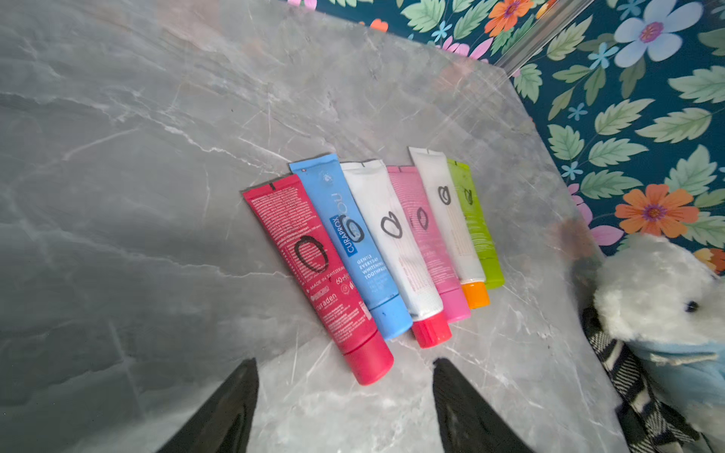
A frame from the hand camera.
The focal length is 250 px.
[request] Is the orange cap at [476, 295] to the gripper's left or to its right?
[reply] Right, as far as I can tell.
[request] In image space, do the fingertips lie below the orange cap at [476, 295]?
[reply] Yes.
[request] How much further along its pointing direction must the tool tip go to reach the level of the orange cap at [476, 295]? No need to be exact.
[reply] Estimated 11 cm.
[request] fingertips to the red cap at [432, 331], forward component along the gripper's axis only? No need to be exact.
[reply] That'd be 7 cm.
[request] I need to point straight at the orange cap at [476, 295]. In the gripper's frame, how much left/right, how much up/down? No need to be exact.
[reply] The gripper should go 11 cm to the right and 6 cm down.
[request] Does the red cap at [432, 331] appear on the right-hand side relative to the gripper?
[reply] Yes
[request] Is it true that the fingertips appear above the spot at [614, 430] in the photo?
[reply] Yes.
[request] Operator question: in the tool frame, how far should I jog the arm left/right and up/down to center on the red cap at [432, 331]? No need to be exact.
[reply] The sideways and vertical offset from the gripper's axis to the red cap at [432, 331] is 6 cm to the right and 6 cm down.
